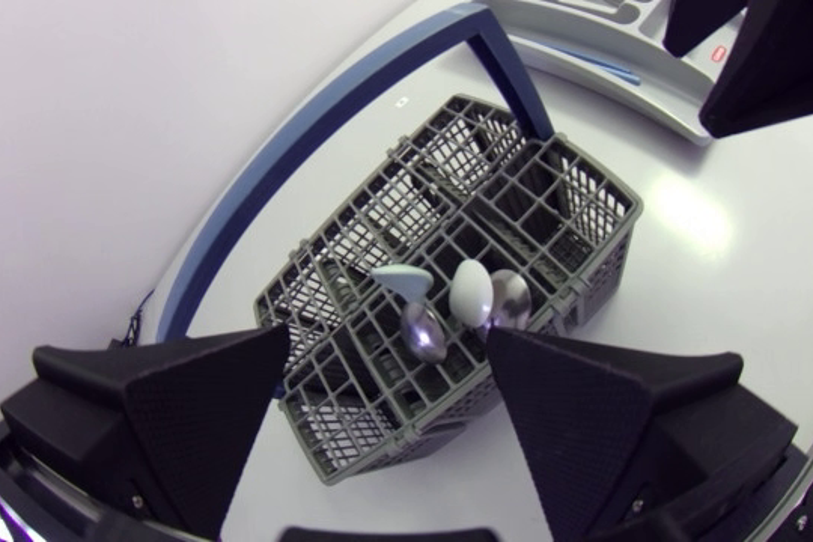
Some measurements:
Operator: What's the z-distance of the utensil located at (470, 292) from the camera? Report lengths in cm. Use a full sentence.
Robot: The utensil located at (470, 292) appears at a camera distance of 12.8 centimeters.
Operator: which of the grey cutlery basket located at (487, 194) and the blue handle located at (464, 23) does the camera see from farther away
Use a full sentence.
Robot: Between the grey cutlery basket located at (487, 194) and the blue handle located at (464, 23), the more distant from the lens is the grey cutlery basket.
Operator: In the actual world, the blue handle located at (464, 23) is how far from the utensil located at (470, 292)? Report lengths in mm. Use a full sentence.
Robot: Measured in 3D, the distance from the blue handle located at (464, 23) to the utensil located at (470, 292) is 102 millimeters.
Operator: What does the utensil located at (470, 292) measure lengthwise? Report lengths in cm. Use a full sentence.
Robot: The longest side of the utensil located at (470, 292) is approximately 2.7 centimeters.
